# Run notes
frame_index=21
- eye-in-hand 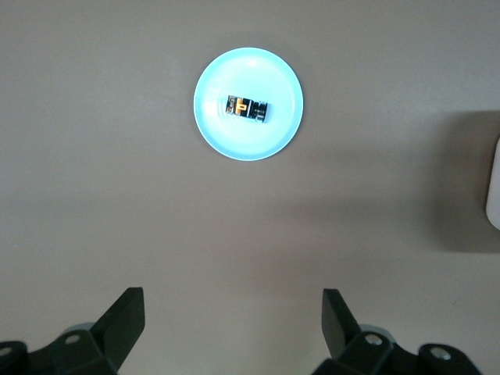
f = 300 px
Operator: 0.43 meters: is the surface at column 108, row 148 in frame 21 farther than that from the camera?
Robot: Yes.
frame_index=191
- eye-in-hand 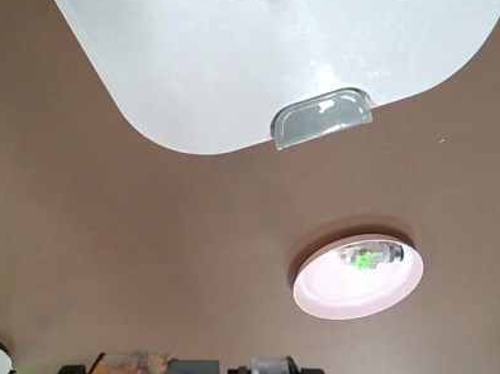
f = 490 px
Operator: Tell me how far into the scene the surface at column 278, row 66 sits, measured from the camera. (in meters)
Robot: 0.293 meters.
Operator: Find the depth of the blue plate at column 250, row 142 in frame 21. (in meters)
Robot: 0.536 meters.
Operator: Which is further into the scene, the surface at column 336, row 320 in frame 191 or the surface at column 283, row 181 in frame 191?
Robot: The surface at column 336, row 320 in frame 191.
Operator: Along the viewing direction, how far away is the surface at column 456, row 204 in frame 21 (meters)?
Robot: 0.547 meters.
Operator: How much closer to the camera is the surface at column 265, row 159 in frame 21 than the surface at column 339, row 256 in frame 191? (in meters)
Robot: 0.113 meters.
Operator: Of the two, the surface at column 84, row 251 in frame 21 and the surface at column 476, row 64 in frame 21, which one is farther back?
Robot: The surface at column 84, row 251 in frame 21.
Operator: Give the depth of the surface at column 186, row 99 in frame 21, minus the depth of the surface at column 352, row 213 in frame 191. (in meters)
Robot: -0.091 meters.
